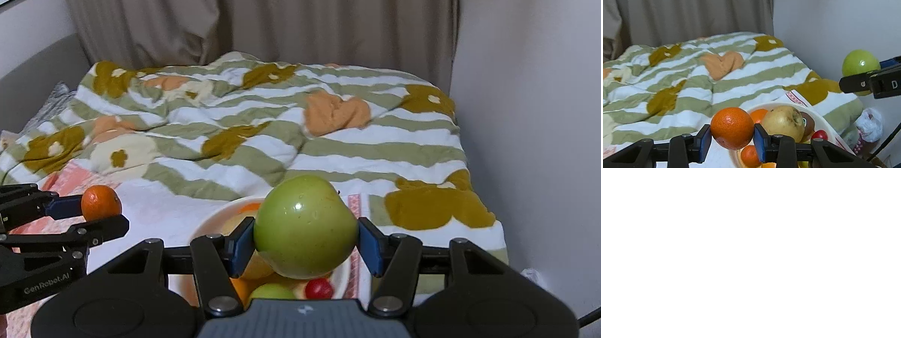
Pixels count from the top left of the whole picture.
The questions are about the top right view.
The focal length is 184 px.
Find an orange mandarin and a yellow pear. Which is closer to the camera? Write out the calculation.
Orange mandarin: pixel (731, 128), depth ~ 13.4 cm
Yellow pear: pixel (783, 123), depth ~ 25.4 cm
Depths: 13.4 < 25.4
Closer: orange mandarin
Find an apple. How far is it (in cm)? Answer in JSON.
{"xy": [860, 64], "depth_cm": 16.2}
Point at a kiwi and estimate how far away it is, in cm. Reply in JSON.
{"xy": [809, 124], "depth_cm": 30.9}
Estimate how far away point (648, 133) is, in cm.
61.8
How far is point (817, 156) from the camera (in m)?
0.08
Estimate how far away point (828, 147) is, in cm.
8.9
